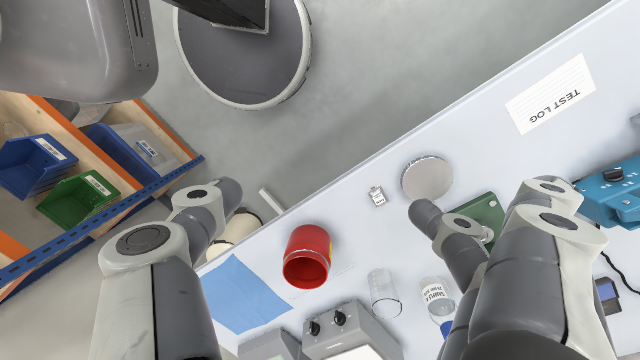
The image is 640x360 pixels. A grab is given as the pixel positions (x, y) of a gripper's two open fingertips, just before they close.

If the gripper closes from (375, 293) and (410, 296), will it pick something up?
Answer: No

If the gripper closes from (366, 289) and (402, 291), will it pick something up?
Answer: Yes

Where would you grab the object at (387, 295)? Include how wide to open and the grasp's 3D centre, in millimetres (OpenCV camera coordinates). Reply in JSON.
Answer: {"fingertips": [[366, 294], [397, 286]], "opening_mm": 78, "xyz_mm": [151, 271, 551]}

